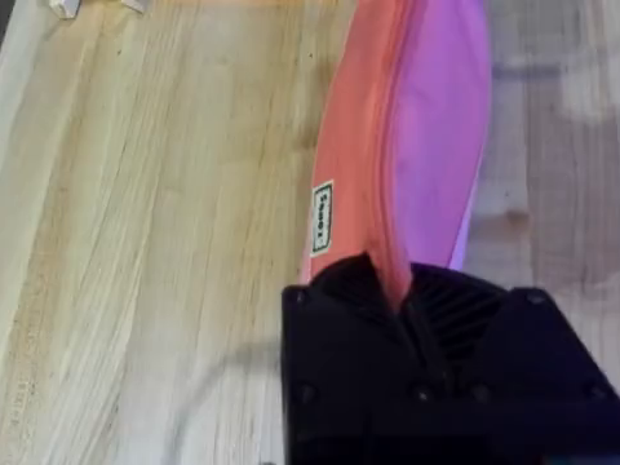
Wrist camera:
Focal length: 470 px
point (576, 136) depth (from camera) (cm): 27.4
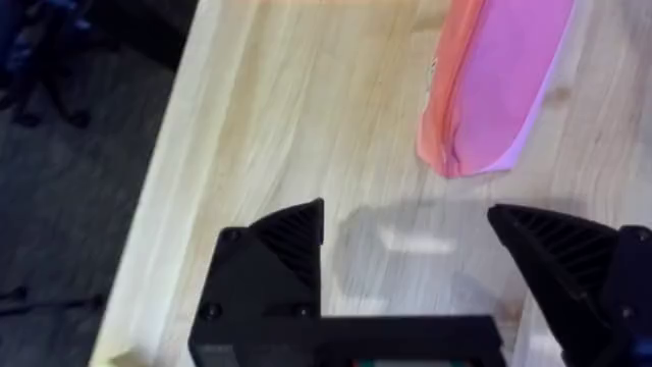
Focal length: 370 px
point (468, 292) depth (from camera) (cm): 29.3
